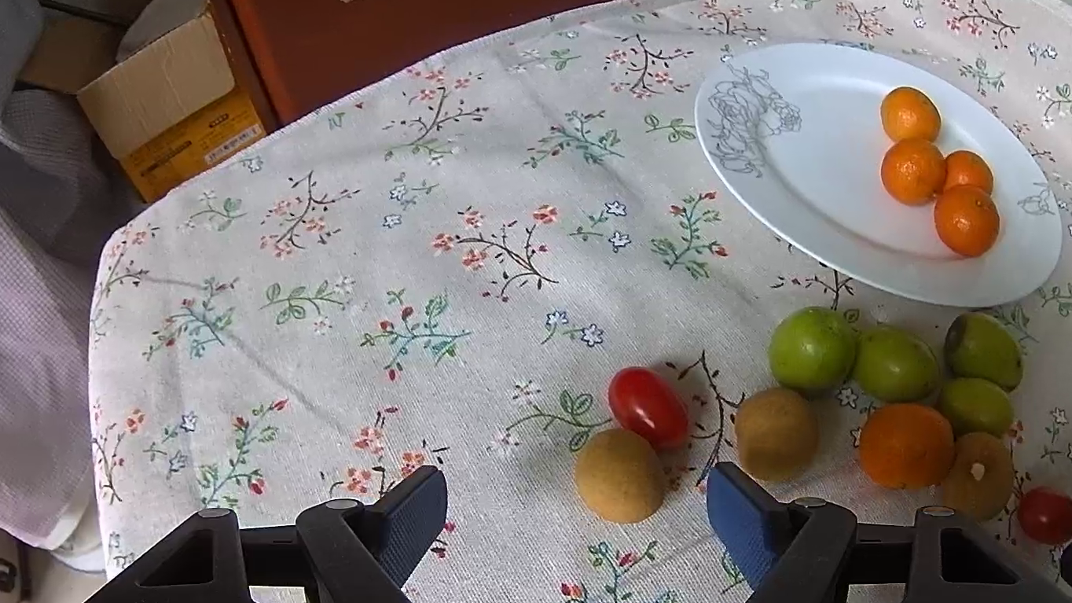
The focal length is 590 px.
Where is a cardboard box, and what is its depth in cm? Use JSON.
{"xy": [167, 112], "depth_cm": 34.3}
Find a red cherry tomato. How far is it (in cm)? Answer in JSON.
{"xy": [643, 402], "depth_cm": 18.5}
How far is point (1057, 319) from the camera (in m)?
0.210
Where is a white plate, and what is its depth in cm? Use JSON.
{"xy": [787, 119], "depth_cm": 28.3}
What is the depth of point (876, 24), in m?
0.357
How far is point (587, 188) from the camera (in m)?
0.259
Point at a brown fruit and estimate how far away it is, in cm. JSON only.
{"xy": [621, 484], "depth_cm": 16.6}
